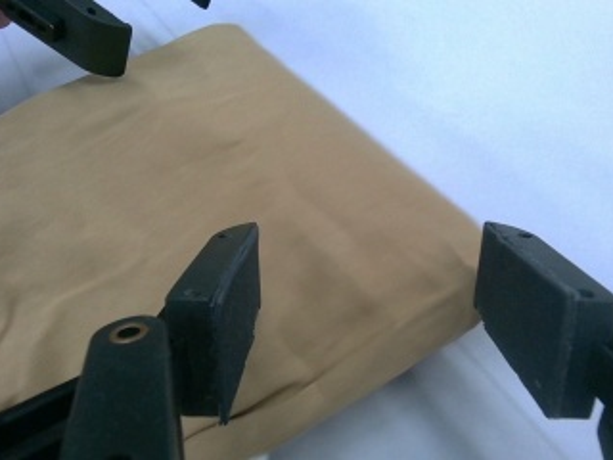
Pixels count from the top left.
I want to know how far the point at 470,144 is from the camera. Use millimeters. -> 180
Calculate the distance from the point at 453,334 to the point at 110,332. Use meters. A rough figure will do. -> 0.09
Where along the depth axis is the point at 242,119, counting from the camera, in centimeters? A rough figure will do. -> 19
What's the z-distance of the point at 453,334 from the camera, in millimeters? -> 123
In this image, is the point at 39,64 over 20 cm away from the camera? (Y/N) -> Y
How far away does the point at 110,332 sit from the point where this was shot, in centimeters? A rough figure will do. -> 7
